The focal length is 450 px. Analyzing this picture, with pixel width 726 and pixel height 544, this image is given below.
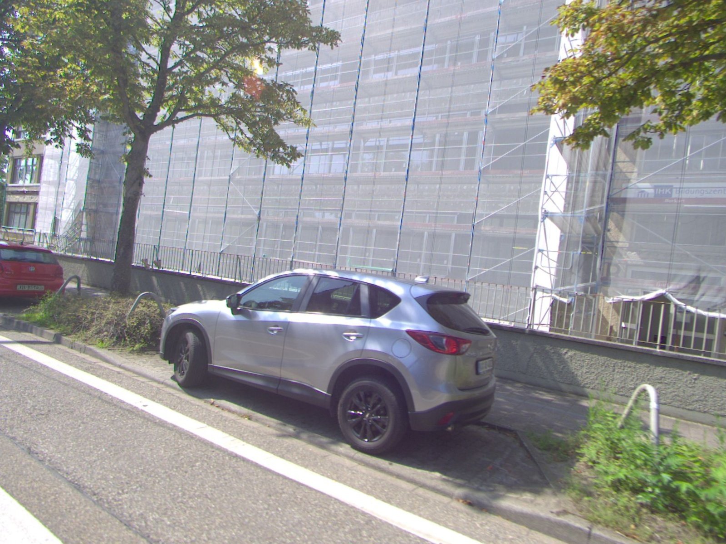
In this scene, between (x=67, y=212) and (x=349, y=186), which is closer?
(x=349, y=186)

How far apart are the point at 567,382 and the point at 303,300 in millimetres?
5241

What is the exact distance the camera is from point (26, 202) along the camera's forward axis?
138 ft

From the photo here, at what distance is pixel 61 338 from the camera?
732 centimetres

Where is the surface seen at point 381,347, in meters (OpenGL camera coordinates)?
(0.17, -0.69, -4.23)

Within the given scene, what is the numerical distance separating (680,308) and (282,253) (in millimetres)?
15998

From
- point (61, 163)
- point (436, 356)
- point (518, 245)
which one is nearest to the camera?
point (436, 356)

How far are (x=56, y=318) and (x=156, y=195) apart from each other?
21.4m

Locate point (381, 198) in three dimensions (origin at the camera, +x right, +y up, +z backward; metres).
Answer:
(0.87, 3.29, -20.84)

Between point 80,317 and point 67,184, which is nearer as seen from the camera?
point 80,317

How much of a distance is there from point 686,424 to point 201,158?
2516 cm

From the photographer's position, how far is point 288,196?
78.9ft

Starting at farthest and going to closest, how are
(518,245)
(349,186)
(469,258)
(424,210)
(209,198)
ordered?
(209,198) > (349,186) > (424,210) > (469,258) > (518,245)

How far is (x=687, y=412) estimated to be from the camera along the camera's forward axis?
22.0 ft

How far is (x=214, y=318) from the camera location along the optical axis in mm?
5464

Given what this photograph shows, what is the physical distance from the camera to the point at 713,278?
1116 centimetres

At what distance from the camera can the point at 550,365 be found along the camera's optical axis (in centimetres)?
780

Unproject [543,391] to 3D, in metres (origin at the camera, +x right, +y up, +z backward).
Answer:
(3.08, -1.97, -7.51)

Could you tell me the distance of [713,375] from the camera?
6.55 meters

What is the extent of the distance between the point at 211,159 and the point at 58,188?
17712mm

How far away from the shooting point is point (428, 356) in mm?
4040

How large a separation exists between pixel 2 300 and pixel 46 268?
1.84 metres
